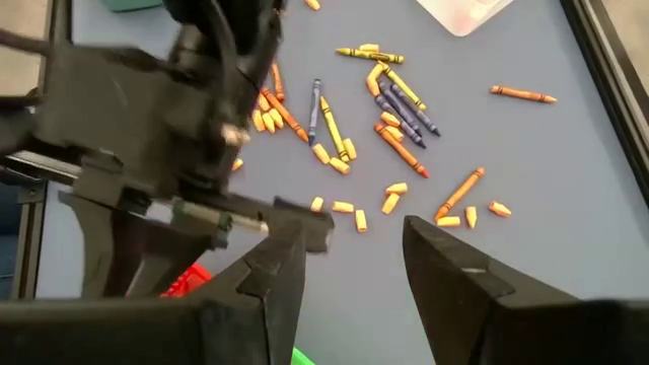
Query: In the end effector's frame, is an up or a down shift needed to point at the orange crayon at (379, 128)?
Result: Down
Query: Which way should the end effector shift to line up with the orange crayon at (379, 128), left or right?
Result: Right
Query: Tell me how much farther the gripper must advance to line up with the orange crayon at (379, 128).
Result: 31.4 centimeters
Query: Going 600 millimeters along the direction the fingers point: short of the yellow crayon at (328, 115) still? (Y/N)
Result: N
